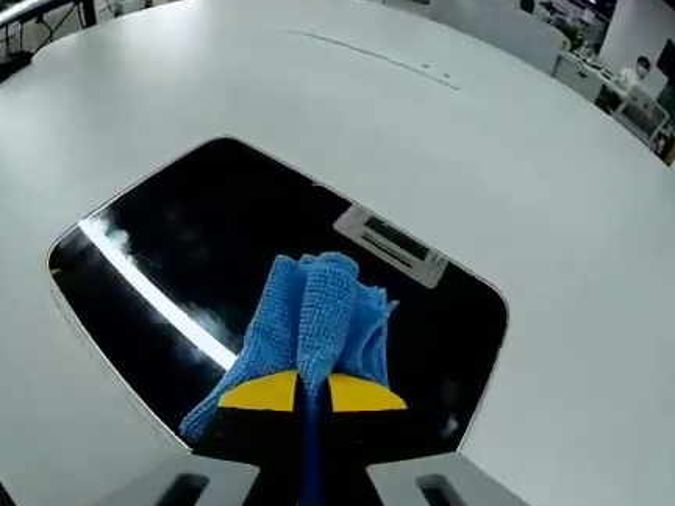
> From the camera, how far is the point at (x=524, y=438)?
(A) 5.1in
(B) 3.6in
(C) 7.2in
A
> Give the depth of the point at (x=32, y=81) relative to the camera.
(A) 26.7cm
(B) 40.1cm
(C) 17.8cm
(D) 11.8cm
A
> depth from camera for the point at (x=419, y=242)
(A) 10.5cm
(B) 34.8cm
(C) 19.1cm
C
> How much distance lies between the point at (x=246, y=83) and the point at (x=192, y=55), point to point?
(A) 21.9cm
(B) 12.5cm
B
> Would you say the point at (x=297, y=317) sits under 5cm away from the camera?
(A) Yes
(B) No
B
